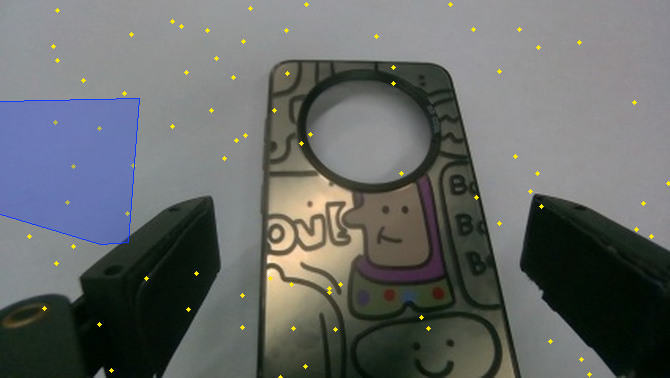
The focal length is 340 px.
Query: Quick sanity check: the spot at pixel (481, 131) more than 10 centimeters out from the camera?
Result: yes
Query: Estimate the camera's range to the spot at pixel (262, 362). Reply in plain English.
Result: It's 10.0 centimeters away.
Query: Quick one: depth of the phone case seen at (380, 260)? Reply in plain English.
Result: Maybe 11.4 centimeters.
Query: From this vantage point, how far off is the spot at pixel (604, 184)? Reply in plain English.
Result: It's about 14.7 centimeters away.
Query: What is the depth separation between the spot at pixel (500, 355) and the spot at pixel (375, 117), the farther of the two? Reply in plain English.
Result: Estimated 4.8 centimeters.
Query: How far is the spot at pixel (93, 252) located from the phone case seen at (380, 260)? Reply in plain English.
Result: Roughly 10.3 centimeters.
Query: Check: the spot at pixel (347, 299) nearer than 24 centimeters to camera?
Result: yes
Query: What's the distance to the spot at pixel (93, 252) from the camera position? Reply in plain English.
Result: Depth: 12.3 centimeters.
